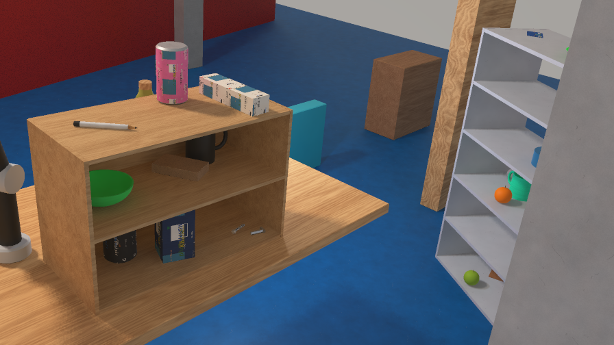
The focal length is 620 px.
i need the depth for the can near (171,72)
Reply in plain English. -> The camera is 128 cm from the can near (171,72).
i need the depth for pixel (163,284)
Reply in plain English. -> The camera is 127 cm from pixel (163,284).
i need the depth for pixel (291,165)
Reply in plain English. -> The camera is 185 cm from pixel (291,165).
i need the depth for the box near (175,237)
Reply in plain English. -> The camera is 132 cm from the box near (175,237).
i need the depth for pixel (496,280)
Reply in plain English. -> The camera is 252 cm from pixel (496,280).
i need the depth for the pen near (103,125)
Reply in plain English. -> The camera is 117 cm from the pen near (103,125).
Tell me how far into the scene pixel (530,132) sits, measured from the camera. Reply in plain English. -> It's roughly 243 cm from the lens.
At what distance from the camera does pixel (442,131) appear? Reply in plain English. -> 288 cm from the camera.
